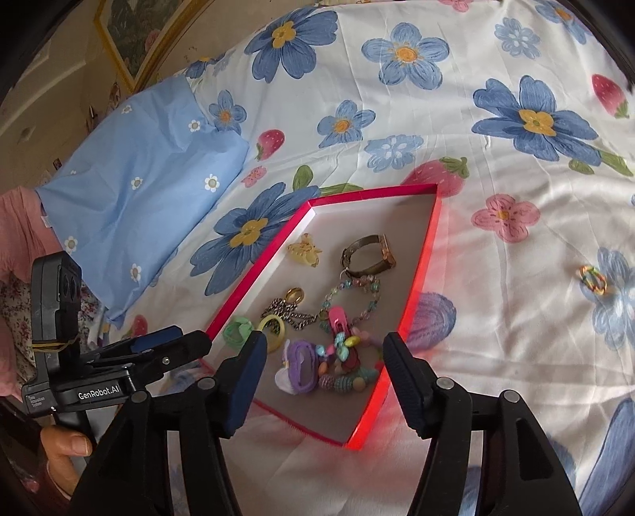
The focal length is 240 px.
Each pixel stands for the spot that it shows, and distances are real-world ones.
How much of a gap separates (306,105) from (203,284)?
1.578 feet

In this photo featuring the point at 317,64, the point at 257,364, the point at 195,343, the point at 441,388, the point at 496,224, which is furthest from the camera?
the point at 317,64

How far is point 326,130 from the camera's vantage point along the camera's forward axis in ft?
1.677

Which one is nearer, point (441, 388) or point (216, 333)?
point (441, 388)

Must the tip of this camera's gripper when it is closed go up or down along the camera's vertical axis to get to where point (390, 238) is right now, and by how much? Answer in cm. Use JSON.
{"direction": "up", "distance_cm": 7.5}

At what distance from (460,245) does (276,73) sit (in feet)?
1.947

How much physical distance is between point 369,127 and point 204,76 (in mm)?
650

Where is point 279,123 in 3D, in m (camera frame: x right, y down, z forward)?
(-0.116, -0.409, 0.576)

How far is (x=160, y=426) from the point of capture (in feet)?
0.187

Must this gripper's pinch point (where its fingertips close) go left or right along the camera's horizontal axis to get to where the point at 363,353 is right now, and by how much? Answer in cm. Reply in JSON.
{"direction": "right", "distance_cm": 3.1}

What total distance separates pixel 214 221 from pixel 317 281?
39.1 cm

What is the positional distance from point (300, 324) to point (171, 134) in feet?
2.701

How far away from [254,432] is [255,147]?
72.8 cm

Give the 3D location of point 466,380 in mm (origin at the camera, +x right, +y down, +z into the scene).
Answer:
(96, 71, 130)

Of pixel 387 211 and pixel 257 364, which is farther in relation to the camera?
pixel 387 211

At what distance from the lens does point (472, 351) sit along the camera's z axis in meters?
0.144

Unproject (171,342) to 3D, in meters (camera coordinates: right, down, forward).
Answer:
(-0.100, 0.047, 0.135)

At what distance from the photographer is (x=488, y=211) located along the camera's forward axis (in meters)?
0.226

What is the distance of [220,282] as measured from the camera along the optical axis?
375mm

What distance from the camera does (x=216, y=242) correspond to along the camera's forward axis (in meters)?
0.476

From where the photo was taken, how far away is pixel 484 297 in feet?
0.551

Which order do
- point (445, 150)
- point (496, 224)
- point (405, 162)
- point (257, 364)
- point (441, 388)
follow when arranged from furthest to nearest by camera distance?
1. point (405, 162)
2. point (445, 150)
3. point (496, 224)
4. point (257, 364)
5. point (441, 388)

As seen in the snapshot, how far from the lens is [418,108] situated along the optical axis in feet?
1.307

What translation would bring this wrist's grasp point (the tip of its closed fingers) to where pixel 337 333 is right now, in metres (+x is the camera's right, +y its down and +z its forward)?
(0.011, 0.013, 0.066)

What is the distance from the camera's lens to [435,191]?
0.266m

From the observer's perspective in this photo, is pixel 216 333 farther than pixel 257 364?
Yes

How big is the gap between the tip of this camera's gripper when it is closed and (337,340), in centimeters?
5.8
